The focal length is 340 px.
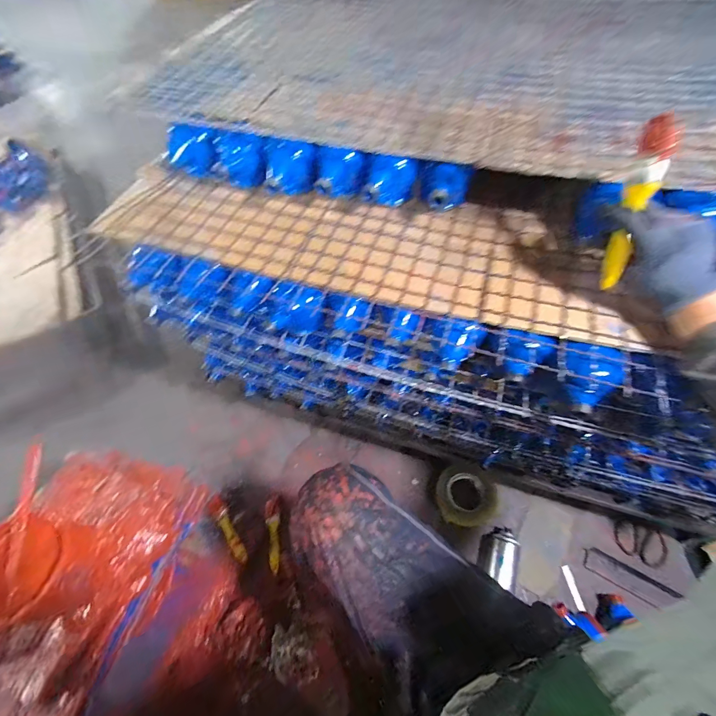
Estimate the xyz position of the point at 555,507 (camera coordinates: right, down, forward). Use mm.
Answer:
(495, 375, 851)

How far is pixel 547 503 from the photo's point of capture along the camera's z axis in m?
0.861

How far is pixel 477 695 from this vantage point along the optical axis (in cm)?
34.8

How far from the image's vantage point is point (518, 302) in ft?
1.589

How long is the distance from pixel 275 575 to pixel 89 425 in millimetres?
897

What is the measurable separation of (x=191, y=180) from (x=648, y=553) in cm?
124.5

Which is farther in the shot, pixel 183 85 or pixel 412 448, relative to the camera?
pixel 412 448

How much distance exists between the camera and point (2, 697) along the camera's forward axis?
0.475 m

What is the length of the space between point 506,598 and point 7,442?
1459mm

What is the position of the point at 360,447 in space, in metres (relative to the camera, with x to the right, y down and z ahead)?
(0.007, 0.250, 0.947)

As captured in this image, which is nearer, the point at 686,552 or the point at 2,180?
the point at 686,552

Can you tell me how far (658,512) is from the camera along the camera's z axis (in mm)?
756

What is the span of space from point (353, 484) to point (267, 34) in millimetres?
945

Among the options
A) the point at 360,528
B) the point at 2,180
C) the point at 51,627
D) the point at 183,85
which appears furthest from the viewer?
the point at 2,180

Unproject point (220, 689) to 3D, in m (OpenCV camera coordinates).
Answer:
(-0.276, 0.667, 0.684)

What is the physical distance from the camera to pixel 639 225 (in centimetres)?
39.6

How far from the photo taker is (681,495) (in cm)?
64.6

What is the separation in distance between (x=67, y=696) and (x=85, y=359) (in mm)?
977

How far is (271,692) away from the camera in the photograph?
681 millimetres

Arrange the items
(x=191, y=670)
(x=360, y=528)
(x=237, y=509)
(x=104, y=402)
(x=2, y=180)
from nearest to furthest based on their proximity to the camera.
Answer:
(x=360, y=528)
(x=191, y=670)
(x=237, y=509)
(x=104, y=402)
(x=2, y=180)

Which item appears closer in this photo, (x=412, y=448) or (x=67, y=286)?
(x=412, y=448)

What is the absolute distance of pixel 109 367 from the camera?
3.909ft

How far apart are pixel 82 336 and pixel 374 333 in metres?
1.107
